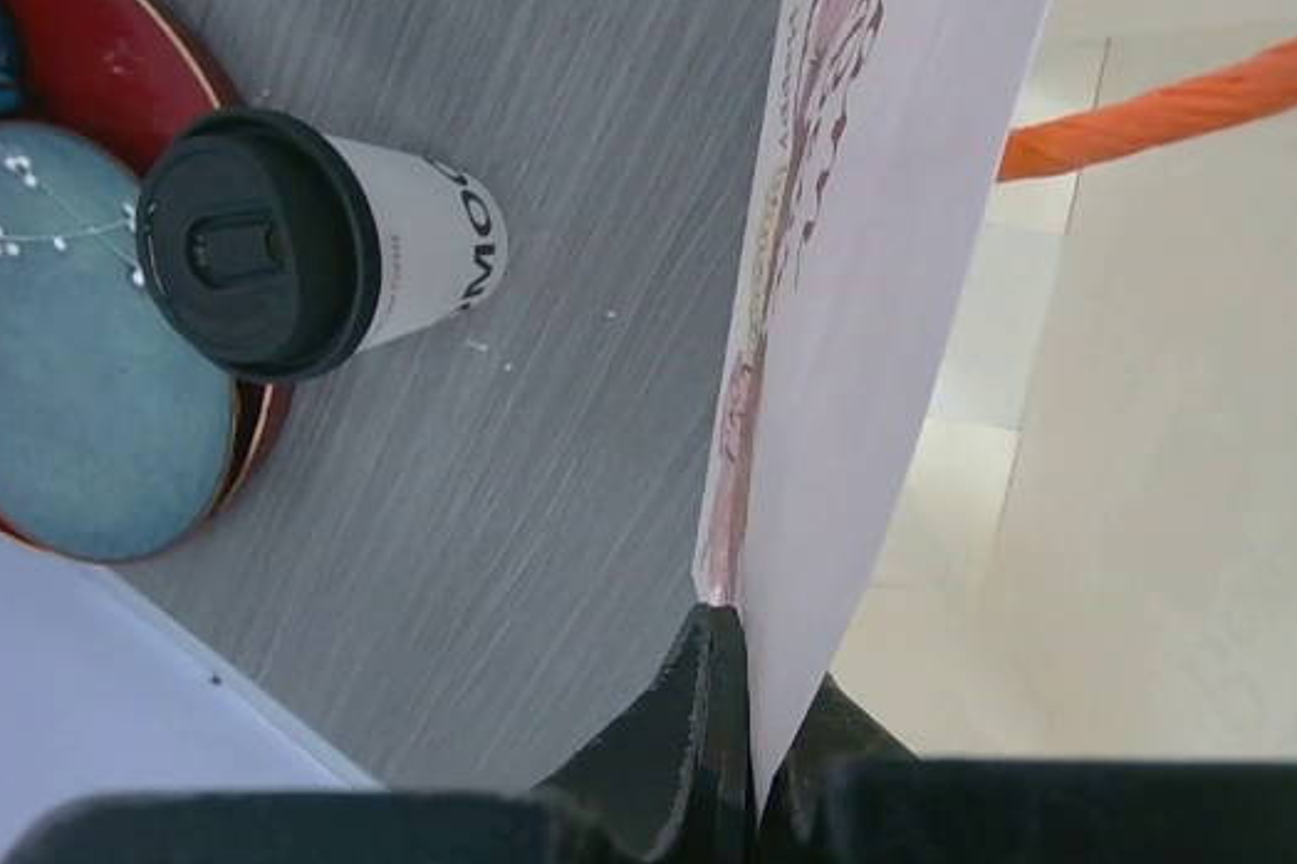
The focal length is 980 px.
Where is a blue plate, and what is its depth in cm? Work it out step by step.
Location: (105, 419)
Edges: (106, 157), (106, 560)
Size in the image = 560 - 157 = 403 px
True size: about 19.9 cm
Depth = focal length * true size / size in the image = 980 * 19.9 / 403 = 48.4 cm
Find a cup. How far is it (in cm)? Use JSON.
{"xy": [298, 246], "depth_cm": 29.4}
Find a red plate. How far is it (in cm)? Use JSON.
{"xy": [115, 73], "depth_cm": 44.0}
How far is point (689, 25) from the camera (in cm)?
36.5
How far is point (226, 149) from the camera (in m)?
0.297
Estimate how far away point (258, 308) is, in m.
0.307
